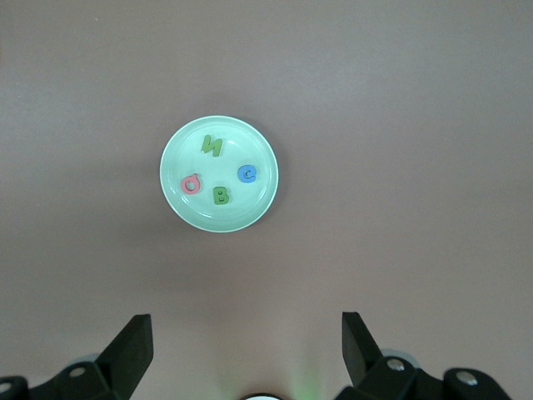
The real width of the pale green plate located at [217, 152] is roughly 0.198 m.
